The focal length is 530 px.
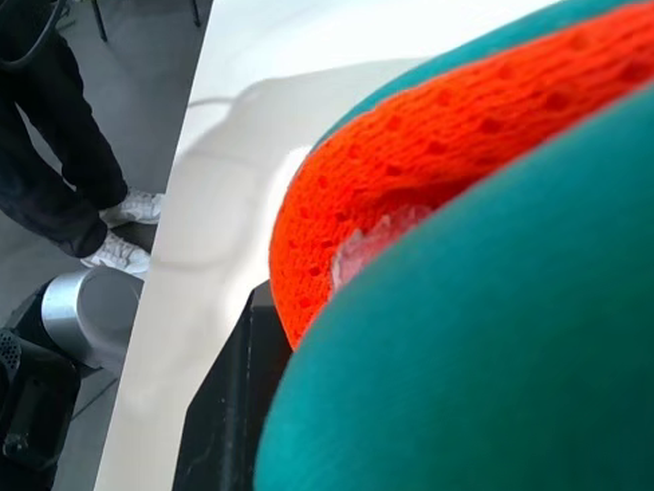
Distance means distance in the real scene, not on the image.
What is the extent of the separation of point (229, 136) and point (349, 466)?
13.10 inches

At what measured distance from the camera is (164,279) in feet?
0.985

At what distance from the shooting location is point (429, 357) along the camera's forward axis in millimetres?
55

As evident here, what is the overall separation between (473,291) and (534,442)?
17 millimetres

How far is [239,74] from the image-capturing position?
1.351 feet

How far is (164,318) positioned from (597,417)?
0.262 meters

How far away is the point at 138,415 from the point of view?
261 millimetres

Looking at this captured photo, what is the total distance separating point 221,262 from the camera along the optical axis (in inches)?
11.66

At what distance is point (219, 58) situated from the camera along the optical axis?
43.3 centimetres

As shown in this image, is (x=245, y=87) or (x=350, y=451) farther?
(x=245, y=87)

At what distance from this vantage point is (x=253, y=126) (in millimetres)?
366

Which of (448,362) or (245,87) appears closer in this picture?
(448,362)

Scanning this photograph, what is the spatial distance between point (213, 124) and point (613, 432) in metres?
0.358

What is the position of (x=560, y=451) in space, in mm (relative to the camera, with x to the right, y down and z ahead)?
(23, 21, 55)

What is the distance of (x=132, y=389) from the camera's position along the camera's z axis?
10.66 inches

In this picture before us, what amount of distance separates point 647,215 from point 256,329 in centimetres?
4.6

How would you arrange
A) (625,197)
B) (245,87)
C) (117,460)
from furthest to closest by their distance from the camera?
(245,87), (117,460), (625,197)

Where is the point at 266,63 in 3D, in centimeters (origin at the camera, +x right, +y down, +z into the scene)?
(-4.8, -14.3, 41.3)

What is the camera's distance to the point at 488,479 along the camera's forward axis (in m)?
0.056

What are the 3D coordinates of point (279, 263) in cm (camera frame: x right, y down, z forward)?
(-0.6, 0.2, 6.9)

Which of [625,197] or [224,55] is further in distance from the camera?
[224,55]

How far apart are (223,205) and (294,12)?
0.716ft

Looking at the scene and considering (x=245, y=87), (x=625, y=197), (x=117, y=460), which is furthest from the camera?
(x=245, y=87)
